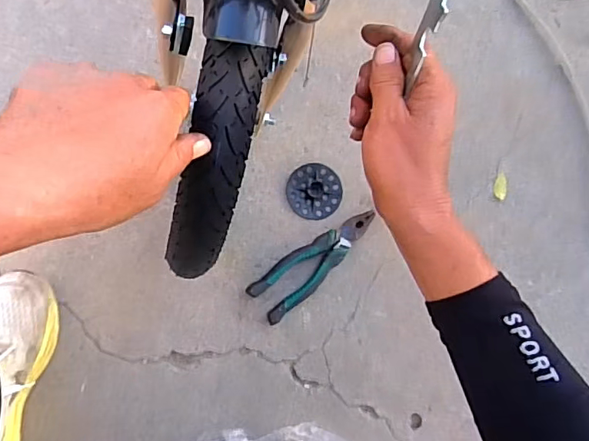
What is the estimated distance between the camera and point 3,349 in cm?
55.5

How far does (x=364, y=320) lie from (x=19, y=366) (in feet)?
1.331

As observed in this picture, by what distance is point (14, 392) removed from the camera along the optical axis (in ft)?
1.861

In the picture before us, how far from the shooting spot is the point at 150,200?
0.270 m

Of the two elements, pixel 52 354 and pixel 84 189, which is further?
pixel 52 354

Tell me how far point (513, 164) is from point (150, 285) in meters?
0.519

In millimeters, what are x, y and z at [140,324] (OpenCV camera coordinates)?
(-192, 126, 639)

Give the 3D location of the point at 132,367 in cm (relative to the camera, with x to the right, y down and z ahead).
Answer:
(-19.8, 17.6, 63.3)

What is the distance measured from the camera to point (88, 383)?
0.625 m

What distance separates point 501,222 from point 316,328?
295 millimetres

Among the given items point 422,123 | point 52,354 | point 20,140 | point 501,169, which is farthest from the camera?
point 501,169

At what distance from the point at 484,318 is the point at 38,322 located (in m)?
0.496

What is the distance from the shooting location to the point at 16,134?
0.222 metres

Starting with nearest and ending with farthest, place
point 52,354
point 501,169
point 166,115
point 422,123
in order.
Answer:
point 166,115 < point 422,123 < point 52,354 < point 501,169

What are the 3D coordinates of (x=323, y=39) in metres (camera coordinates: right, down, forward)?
(0.042, -0.265, 0.702)

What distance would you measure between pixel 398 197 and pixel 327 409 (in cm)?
40.9

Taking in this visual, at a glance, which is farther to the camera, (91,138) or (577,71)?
(577,71)

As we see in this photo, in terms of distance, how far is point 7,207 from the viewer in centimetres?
20.7

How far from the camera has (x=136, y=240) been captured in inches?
25.40

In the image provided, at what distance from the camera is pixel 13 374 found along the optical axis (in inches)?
22.10

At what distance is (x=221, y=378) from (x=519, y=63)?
596 mm

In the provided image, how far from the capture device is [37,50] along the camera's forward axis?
2.165 feet
